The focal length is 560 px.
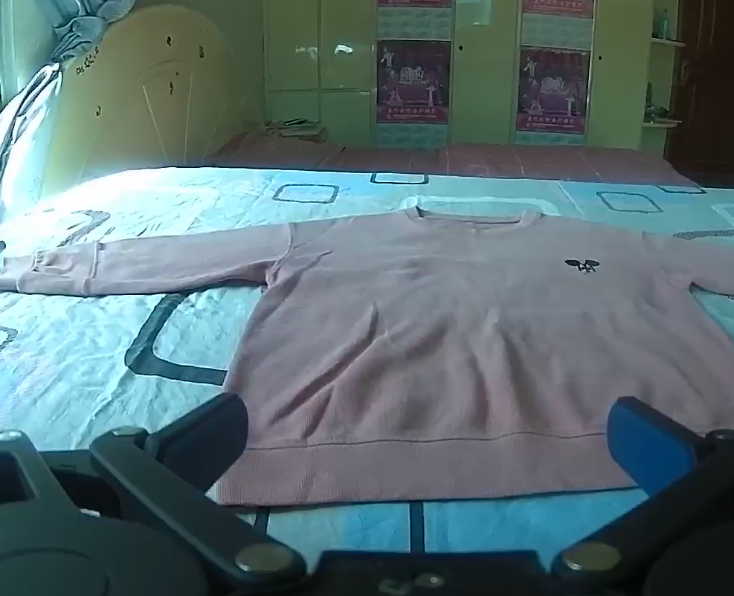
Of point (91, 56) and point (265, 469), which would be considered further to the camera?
point (91, 56)

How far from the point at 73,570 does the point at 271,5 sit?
124.08 inches

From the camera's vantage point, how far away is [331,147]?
246.1 cm

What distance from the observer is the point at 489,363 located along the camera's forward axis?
1.568ft

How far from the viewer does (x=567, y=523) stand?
0.32 meters

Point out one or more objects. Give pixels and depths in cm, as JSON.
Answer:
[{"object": "pink long-sleeved sweatshirt", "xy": [444, 329], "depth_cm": 53.6}, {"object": "bed sheet", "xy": [72, 359], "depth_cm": 48.9}]

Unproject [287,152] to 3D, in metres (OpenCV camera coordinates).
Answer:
(-0.350, -0.618, 2.303)

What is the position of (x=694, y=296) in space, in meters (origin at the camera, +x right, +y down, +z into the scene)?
(0.393, 0.002, 0.582)

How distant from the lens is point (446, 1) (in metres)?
2.60

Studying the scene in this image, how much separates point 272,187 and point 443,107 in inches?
86.07

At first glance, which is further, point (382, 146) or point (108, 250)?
point (382, 146)

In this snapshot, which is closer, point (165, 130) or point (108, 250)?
point (108, 250)

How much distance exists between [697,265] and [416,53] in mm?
2485

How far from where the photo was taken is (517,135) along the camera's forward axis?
2.92 meters

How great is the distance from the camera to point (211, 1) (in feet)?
6.72

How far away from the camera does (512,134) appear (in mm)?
2927

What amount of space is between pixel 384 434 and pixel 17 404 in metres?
0.33

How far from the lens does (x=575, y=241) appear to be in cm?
72.6
